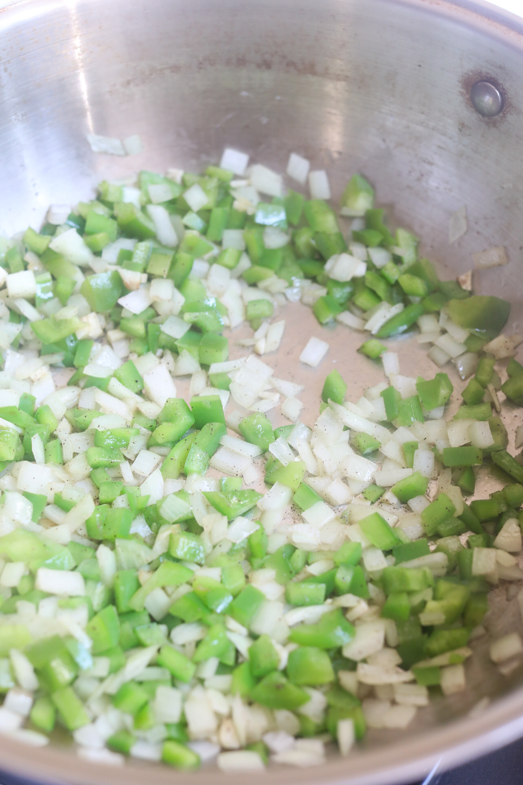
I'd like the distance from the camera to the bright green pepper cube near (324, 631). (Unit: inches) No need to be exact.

About 11 inches.

